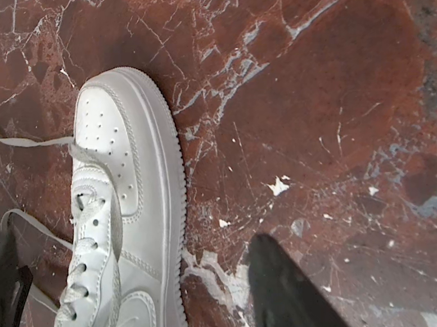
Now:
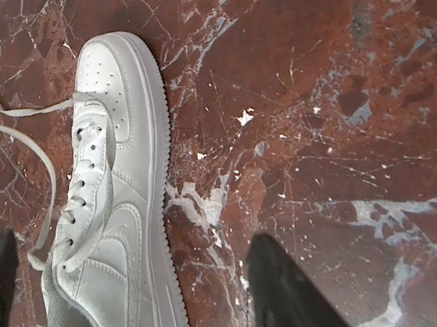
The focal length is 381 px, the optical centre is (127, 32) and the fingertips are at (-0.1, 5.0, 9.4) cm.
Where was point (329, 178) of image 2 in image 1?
[391, 279]
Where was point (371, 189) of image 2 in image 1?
out of view
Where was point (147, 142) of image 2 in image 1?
[159, 209]
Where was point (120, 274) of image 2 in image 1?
out of view
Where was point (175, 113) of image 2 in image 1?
[191, 167]
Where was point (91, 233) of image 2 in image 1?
out of view
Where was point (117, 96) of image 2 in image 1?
[122, 158]
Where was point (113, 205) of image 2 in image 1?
[121, 295]
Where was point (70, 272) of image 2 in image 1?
out of view
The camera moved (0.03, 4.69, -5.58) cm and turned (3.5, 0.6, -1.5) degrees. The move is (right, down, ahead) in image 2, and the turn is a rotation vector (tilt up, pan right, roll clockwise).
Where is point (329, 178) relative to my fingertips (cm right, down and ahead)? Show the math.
Match in image 1: (391, 279)
Lens distortion: small
Without the rotation = (391, 279) rotated by (-3.5, -0.6, 1.5) degrees = (389, 319)
Parallax in y = 319 − 178 = 141 px
Pixels from centre = 319 − 32 = 287 px
Depth = (focal length × move down − pixels from centre × move ahead) / parallax = (381 × 4.69 − 287 × (-5.58)) / 141 = (1786.89 − (-1601.46)) / 141 = 3388.35 / 141 = 24.0 cm
Right of the camera ≈ 12.8 cm
Down from the camera ≈ 8.6 cm
From the fingertips = (right, down, depth) − fingertips = (12.8, 8.6, 24.0) − (-0.1, 5.0, 9.4) = (12.9, 3.6, 14.6) cm
Between the fingers? no
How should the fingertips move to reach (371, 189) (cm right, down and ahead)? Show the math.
Match in image 1: out of view, so can't triangulate
Depth ≈ 23.2 cm
Right of the camera ≈ 14.9 cm
Down from the camera ≈ 8.9 cm
From the fingertips = (right, down, depth) − fingertips = (14.9, 8.9, 23.2) − (-0.1, 5.0, 9.4) = (15.0, 3.9, 13.8) cm
Between the fingers? no
